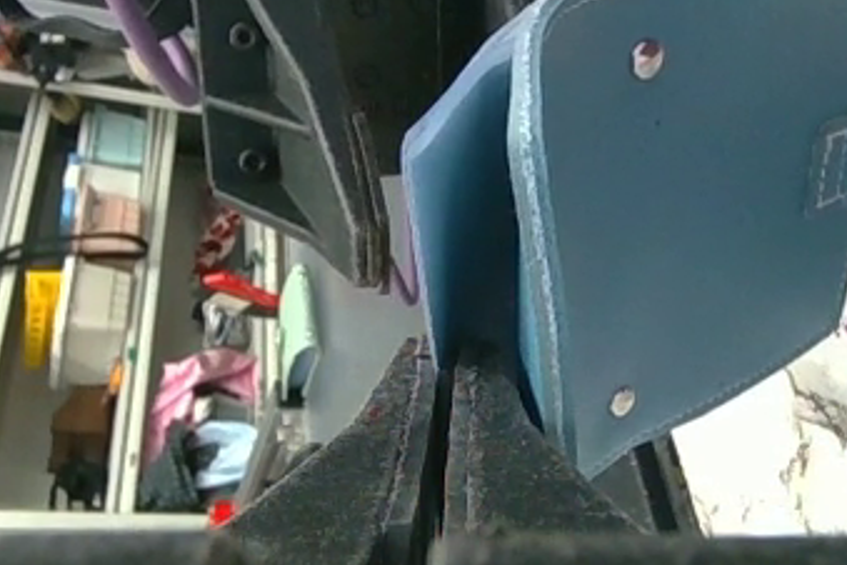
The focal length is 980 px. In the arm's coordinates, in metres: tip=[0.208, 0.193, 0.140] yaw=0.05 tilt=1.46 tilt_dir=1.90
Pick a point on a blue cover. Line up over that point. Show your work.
Blue cover: at (675, 236)
Where the gripper would land: (636, 378)
Gap right in the image ≈ 0.015 m
Gap up in the image ≈ 0.020 m
Image right, in the arm's axes = (cos(yaw), sin(yaw)) = (cos(0.05), sin(0.05)) = (0.999, 0.050)
Image up, in the arm's axes = (-sin(yaw), cos(yaw)) = (-0.050, 0.999)
Move = gap right × image right + gap up × image up = 0.015 × (0.999, 0.050) + 0.020 × (-0.050, 0.999) = (0.014, 0.021) m
Goal = tip + move = (0.208, 0.193) + (0.014, 0.021) = (0.222, 0.214) m
Length of the move = √(0.014² + 0.021²) = 0.025 m
Lined up before the move (within 0.02 m)? 0.025 ≥ 0.02, so no
